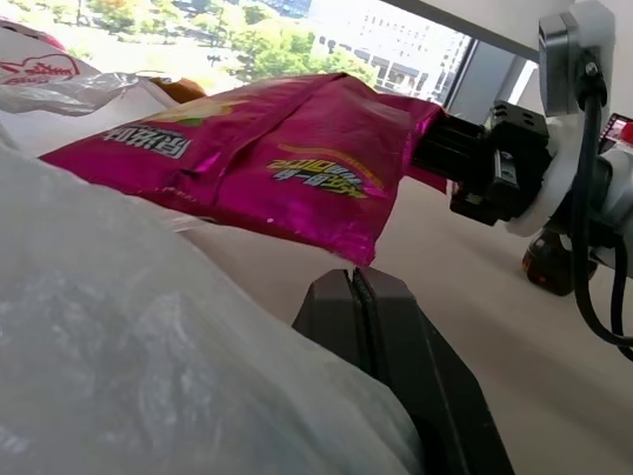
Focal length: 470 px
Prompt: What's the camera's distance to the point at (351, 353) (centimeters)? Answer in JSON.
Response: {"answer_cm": 6.8}

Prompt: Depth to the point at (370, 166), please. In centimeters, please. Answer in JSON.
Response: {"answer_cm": 18.5}

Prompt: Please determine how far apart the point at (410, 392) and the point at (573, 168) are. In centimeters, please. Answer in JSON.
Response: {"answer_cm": 20.1}

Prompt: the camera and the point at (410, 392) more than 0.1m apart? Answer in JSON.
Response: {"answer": false}

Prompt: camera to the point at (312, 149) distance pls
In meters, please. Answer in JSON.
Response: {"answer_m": 0.181}

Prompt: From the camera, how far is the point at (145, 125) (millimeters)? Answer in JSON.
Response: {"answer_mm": 177}

